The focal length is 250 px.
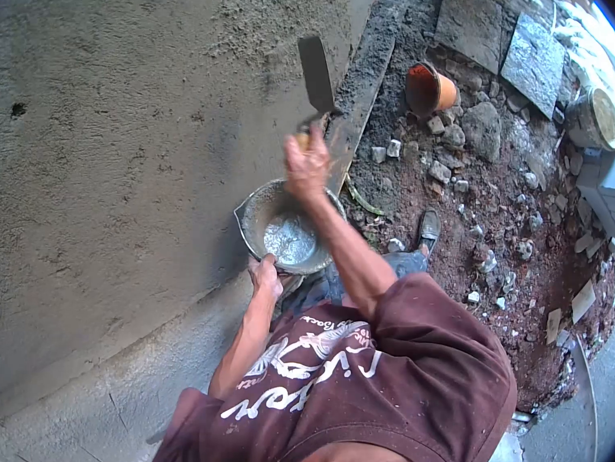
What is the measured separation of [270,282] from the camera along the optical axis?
19.90 inches

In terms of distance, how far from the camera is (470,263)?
1.178 meters

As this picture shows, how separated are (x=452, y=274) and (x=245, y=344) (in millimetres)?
1236

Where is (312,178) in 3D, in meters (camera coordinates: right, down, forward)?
(0.009, -0.085, 0.401)

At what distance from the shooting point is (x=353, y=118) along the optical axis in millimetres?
1105

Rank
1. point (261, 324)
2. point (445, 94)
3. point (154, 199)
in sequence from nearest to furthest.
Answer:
1. point (154, 199)
2. point (261, 324)
3. point (445, 94)

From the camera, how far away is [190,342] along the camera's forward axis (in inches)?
31.60

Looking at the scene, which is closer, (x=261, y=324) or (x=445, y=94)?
(x=261, y=324)

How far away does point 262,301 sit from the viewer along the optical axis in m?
0.485

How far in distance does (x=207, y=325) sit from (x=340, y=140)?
102.3cm

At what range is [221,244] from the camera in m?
0.665

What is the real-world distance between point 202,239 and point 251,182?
210 mm

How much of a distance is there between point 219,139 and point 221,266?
398mm

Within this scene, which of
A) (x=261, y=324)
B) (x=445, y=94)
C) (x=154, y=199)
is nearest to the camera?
(x=154, y=199)

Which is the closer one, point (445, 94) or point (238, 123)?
point (238, 123)

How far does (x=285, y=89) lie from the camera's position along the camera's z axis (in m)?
0.587

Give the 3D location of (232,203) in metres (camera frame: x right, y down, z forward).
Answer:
(-0.192, -0.071, 0.626)

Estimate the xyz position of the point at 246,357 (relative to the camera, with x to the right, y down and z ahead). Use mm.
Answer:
(-109, 233, 407)

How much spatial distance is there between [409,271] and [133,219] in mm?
769

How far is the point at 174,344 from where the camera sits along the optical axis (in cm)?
69.0

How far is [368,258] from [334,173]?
0.846 metres

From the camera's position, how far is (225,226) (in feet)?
2.113
